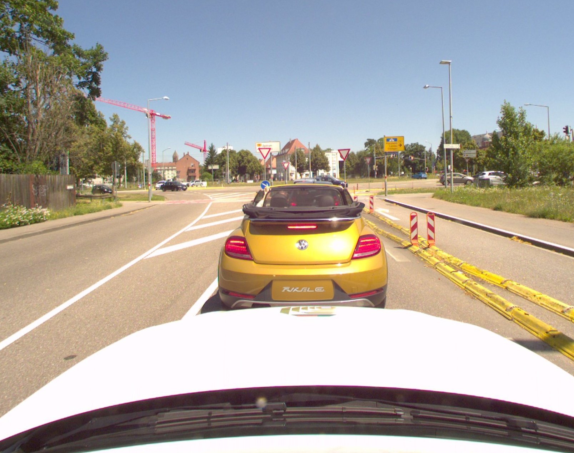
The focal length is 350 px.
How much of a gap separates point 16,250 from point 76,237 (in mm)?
1874

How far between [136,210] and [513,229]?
18778 mm

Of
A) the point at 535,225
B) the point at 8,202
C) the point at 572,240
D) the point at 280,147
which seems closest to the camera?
the point at 572,240

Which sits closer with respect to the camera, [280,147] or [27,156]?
[27,156]

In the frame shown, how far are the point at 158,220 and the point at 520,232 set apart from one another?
1280 cm

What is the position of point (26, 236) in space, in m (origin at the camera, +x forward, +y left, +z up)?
(11.73, 8.32, -0.23)

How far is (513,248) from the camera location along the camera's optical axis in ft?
23.1

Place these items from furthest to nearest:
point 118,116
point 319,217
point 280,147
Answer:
point 118,116 → point 280,147 → point 319,217

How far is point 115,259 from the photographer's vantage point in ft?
24.0

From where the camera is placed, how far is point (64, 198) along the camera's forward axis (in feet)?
59.5

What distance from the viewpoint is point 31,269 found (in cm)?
695

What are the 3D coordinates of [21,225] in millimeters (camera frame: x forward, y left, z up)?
(13840, 10057, 115)

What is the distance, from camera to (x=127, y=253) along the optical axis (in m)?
7.95

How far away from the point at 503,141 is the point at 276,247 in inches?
959

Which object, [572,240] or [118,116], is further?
[118,116]

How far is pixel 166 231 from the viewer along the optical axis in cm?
1121

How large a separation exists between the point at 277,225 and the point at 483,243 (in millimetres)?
6053

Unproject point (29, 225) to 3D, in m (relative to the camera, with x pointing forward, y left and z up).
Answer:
(14.27, 10.07, 0.13)

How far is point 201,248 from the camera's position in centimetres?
793

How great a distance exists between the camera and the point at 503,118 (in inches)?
853

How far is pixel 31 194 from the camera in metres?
15.8

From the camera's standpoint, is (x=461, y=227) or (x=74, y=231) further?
(x=74, y=231)

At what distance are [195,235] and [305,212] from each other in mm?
6680
